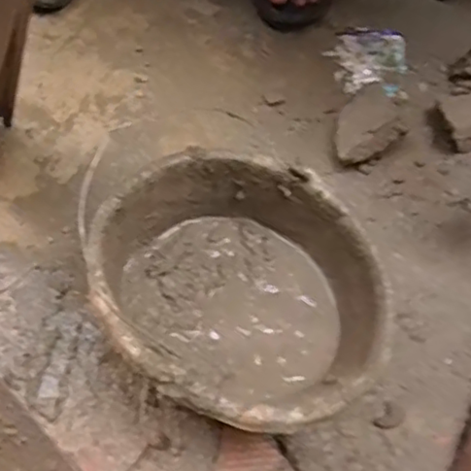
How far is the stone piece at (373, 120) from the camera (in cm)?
74.2
